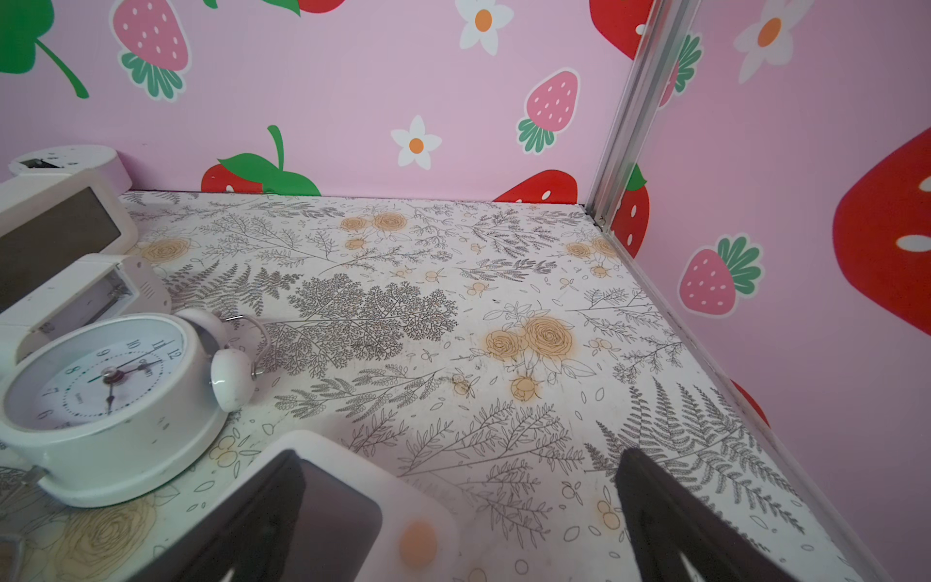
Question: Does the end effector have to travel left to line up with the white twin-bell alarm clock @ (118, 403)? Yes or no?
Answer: Yes.

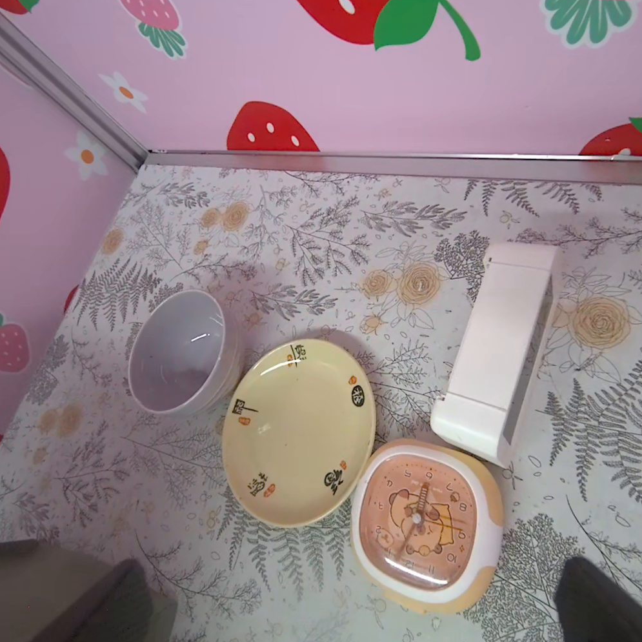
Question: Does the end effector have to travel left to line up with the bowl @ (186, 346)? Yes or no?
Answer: Yes.

